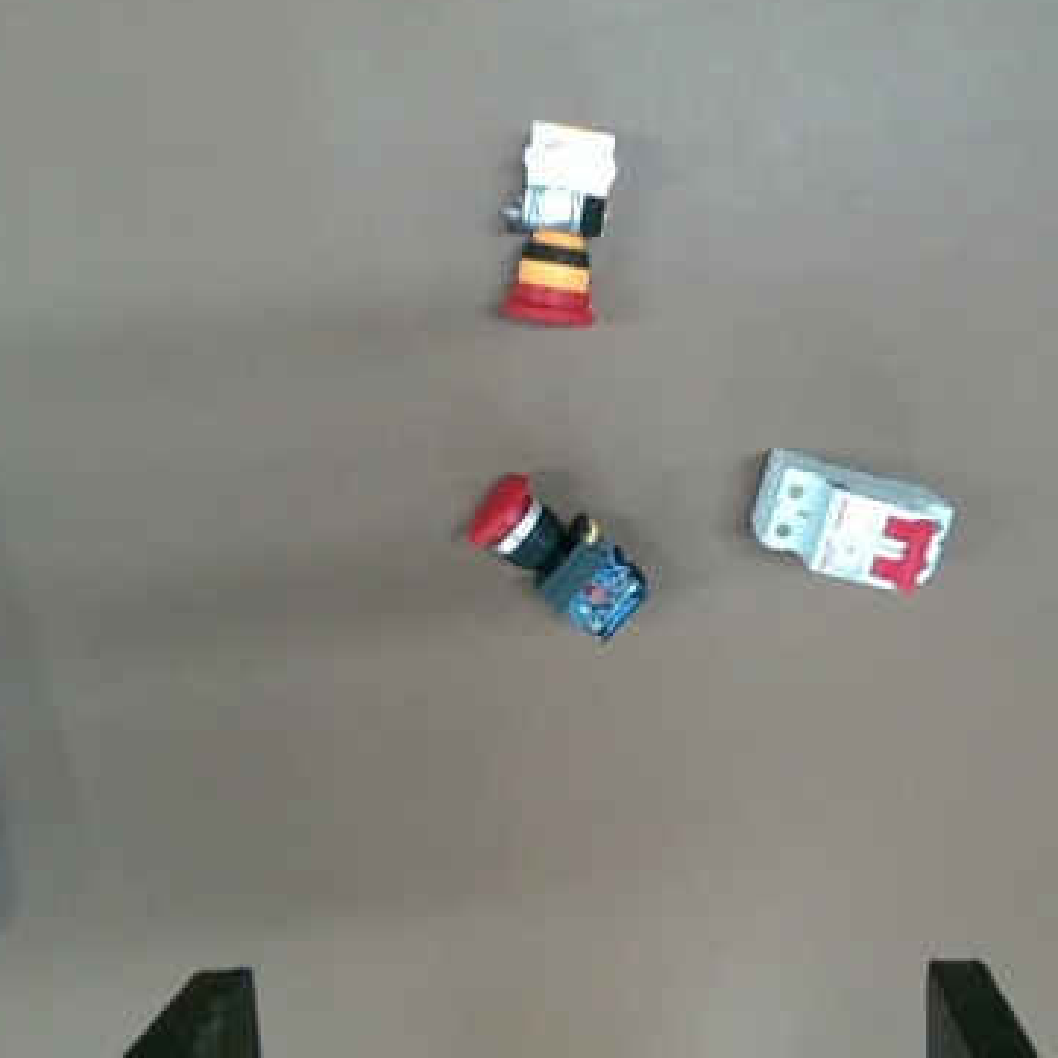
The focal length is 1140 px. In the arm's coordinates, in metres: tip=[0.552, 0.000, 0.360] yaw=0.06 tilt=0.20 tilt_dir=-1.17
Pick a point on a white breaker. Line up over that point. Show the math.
White breaker: pixel (868, 529)
Going straight down, the gripper lands at: (578, 460)
Offset right in the image ~ 0.117 m
Offset up in the image ~ -0.018 m
Image right, in the arm's axes = (cos(yaw), sin(yaw)) = (cos(0.06), sin(0.06)) = (0.998, 0.060)
Image up, in the arm's axes = (-sin(yaw), cos(yaw)) = (-0.060, 0.998)
Move = offset right * image right + offset up * image up = 0.117 * (0.998, 0.060) + (-0.018) * (-0.060, 0.998) = (0.118, -0.011) m
Goal = tip + move = (0.552, 0.000) + (0.118, -0.011) = (0.670, -0.011) m
Length of the move = sqrt(0.118**2 + (-0.011)**2) = 0.119 m
Lined up before the move (within 0.02 m)? 0.119 >= 0.02, so no
